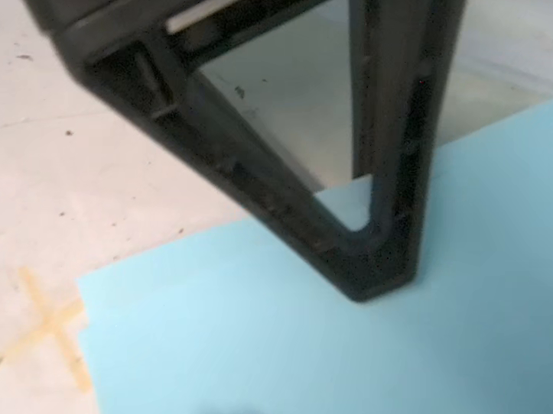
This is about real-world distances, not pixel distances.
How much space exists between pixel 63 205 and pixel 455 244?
3.77 inches

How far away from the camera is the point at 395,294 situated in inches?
4.78

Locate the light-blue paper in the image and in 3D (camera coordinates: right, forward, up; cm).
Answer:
(366, 388), at (1.7, 11.3, -3.4)

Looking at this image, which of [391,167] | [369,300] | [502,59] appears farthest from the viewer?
[502,59]

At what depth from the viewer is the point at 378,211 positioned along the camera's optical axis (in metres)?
0.104

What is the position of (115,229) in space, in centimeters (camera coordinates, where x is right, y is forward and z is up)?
(-4.1, 12.7, -0.5)

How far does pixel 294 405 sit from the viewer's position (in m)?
0.110

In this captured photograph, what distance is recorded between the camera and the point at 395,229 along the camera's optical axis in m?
0.109

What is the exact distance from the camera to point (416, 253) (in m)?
0.111

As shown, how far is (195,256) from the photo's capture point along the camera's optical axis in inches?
4.76

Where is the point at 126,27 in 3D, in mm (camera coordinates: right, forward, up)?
(-20, 64, 22)

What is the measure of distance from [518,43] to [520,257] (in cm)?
7.9

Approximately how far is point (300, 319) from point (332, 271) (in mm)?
16

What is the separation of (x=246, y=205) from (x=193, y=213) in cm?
4.3

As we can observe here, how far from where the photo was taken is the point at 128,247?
0.125 metres

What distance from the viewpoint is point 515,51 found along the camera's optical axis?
0.568 feet

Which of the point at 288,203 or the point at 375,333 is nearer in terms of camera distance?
the point at 288,203
